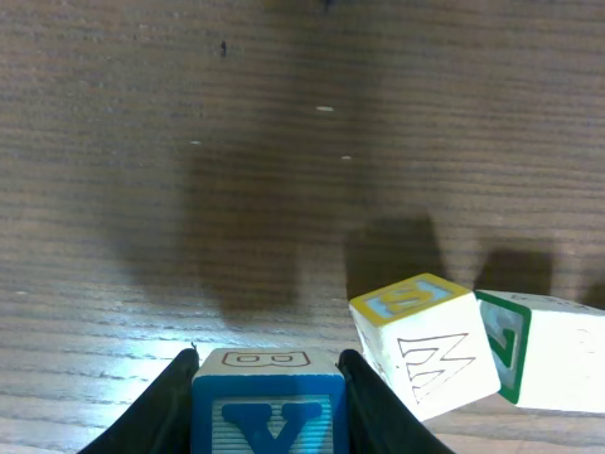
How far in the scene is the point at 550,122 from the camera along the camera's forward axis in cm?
15.2

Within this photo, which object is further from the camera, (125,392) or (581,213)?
(581,213)

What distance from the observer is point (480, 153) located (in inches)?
5.83

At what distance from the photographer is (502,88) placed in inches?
5.82

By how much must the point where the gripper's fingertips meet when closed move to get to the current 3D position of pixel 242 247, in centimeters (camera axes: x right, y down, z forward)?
(-1.1, -2.7, 4.1)

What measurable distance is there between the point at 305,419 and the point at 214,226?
75 mm

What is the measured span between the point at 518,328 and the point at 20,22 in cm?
17.8

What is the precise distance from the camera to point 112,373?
0.13 meters

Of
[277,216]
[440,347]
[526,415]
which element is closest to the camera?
[440,347]

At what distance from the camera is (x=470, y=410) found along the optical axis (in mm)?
154

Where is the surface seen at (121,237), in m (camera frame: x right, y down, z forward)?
(-0.059, 0.004, 0.129)

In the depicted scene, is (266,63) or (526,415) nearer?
(266,63)

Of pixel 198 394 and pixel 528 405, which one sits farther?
pixel 528 405

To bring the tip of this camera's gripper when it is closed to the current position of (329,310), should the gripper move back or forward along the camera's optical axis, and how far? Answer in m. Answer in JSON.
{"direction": "forward", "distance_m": 0.048}

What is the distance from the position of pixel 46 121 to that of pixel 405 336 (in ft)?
0.42

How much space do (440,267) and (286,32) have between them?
0.10m

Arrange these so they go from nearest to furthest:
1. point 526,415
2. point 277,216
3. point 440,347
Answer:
point 440,347 → point 277,216 → point 526,415

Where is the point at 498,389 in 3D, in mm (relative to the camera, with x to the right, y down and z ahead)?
(56, 46, 121)

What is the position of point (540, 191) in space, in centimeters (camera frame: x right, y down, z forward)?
(8.4, -1.3, 15.3)

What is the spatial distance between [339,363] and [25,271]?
10.5 centimetres

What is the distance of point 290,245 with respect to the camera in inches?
5.47

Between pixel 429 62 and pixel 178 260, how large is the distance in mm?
108

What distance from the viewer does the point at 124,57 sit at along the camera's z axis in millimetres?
126

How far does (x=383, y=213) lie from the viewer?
14.4 cm

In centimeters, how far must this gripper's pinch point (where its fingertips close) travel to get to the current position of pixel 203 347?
4.9

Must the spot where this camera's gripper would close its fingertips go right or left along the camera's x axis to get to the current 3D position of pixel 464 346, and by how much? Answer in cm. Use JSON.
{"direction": "right", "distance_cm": 5.4}

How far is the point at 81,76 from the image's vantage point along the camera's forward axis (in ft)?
0.41
